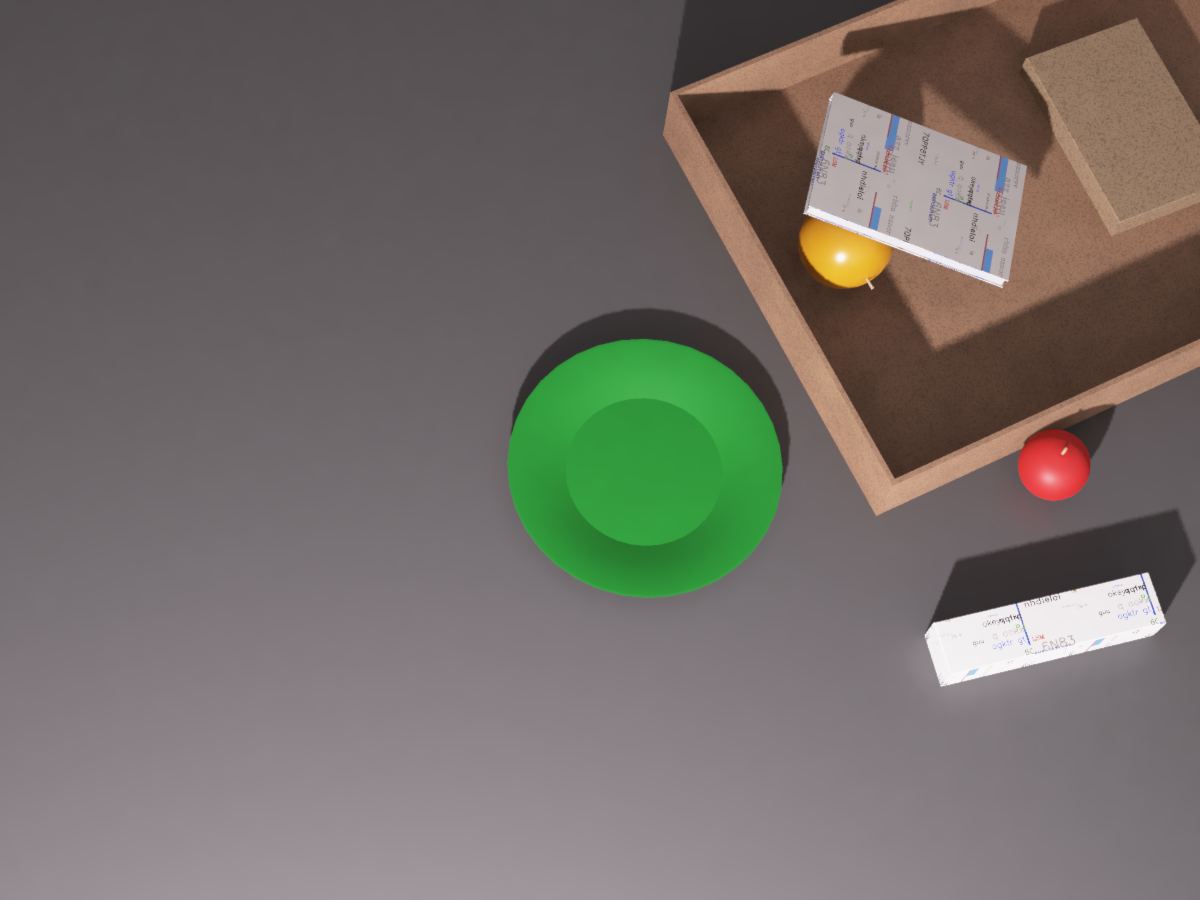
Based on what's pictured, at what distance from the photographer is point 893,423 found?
1.841 m

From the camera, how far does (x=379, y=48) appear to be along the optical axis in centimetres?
194.6

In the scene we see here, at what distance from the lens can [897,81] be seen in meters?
1.961

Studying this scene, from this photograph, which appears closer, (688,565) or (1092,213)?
(688,565)

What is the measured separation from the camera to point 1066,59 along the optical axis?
194.8 cm

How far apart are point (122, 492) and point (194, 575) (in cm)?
9.6

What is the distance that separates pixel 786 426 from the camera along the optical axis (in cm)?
183.7

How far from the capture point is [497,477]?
1.806m

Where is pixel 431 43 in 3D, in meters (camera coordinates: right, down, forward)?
(-0.153, -0.369, 1.950)

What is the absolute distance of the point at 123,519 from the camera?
1774 mm

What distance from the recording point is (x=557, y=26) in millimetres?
1964

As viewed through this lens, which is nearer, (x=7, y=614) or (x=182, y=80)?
(x=7, y=614)

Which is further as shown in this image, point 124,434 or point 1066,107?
point 1066,107

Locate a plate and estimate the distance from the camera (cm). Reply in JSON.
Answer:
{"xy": [645, 468], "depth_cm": 181.2}

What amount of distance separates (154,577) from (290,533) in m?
0.116

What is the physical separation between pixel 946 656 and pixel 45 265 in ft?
2.733

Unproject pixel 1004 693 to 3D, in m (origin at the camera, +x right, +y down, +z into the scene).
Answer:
(0.332, 0.200, 1.765)

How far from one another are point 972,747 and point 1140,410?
34.2 centimetres
